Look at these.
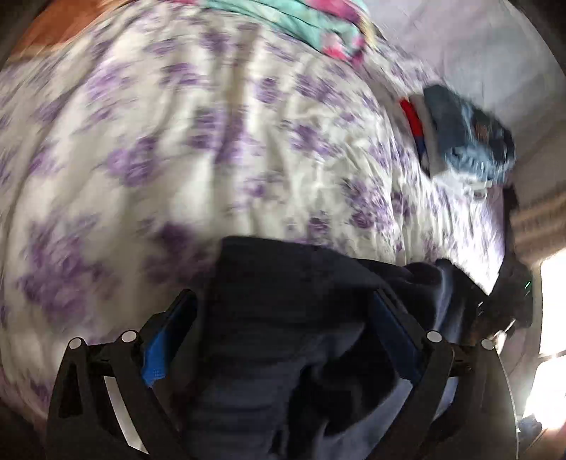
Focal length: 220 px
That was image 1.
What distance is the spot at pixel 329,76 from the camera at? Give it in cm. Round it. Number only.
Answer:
24
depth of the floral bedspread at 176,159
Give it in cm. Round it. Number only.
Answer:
13
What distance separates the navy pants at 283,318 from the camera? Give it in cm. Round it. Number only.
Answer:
9
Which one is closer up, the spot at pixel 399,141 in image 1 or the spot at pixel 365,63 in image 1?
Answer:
spot at pixel 399,141 in image 1
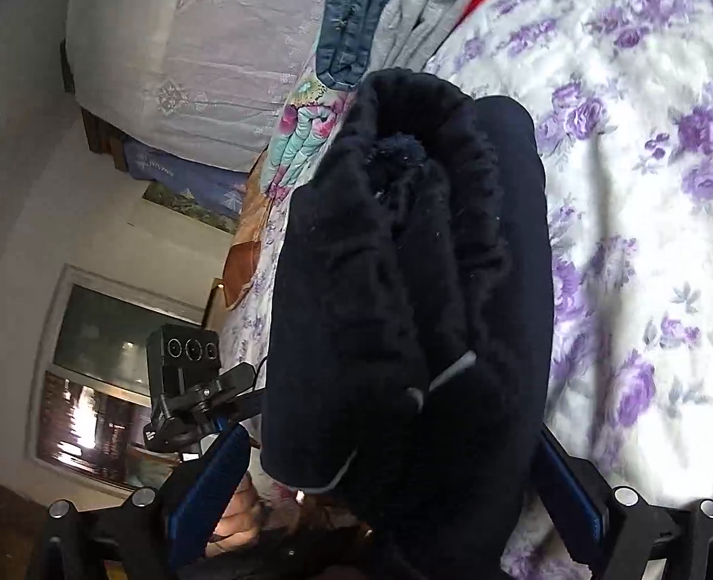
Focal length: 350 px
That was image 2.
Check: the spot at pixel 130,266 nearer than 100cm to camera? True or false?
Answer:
false
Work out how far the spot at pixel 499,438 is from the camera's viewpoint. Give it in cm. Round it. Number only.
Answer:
8
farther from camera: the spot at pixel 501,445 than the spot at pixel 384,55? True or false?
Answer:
false
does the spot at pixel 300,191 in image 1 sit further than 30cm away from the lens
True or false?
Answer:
false
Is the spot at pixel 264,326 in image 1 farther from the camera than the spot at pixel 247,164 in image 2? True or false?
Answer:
false
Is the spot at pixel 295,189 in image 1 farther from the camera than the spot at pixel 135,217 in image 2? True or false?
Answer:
false
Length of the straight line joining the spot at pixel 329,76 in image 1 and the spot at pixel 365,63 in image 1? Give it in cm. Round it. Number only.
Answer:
25
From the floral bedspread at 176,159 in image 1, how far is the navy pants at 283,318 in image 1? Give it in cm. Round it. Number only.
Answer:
12
